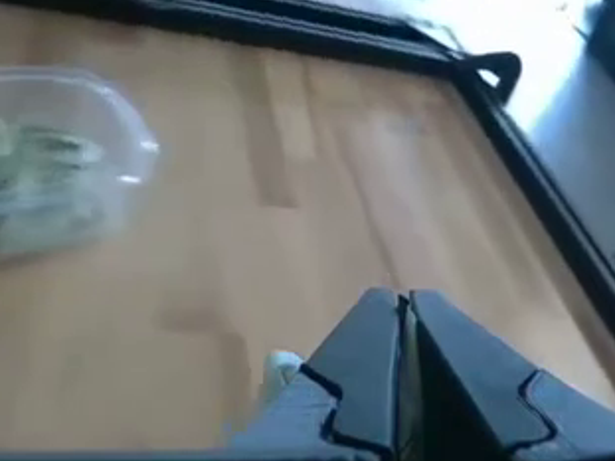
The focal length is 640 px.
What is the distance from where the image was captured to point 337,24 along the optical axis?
591 mm

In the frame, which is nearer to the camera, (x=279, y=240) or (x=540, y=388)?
(x=540, y=388)

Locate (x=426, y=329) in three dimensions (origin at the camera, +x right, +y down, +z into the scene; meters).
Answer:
(0.017, 0.014, 0.090)

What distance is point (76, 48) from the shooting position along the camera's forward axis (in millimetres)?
465

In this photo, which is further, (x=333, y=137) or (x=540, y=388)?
(x=333, y=137)

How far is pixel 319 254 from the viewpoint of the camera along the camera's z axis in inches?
14.48

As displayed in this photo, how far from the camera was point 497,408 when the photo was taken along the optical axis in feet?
0.219

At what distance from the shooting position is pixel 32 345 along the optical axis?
27.9cm

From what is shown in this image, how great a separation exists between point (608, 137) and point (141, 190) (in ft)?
8.962

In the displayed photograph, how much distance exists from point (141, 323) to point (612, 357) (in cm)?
26.5

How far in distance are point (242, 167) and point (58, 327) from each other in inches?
6.33

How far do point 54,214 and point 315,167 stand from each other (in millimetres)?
178

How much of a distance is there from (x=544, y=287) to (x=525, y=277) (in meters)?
0.014

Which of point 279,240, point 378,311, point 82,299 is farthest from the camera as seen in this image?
point 279,240

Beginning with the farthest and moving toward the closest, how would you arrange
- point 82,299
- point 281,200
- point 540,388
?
point 281,200 → point 82,299 → point 540,388

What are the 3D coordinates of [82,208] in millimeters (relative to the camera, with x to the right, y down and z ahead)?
(-107, -11, 317)

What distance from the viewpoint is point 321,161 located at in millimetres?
440

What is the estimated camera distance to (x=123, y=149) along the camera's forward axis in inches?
12.99

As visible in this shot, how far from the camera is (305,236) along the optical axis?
37.7cm

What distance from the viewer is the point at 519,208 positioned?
1.516 feet

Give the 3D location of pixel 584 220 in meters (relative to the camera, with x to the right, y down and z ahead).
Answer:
(0.194, -0.007, 0.437)

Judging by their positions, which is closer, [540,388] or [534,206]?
[540,388]

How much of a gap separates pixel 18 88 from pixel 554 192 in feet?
1.165
